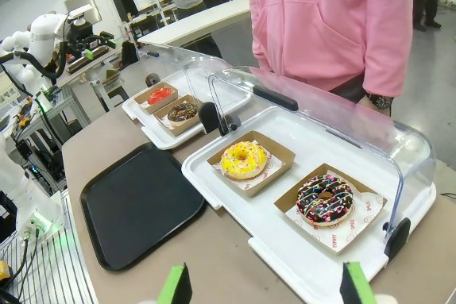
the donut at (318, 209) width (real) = 9.0 centimetres
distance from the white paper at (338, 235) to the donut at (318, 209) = 5.2 centimetres
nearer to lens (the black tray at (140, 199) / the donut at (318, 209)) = The donut
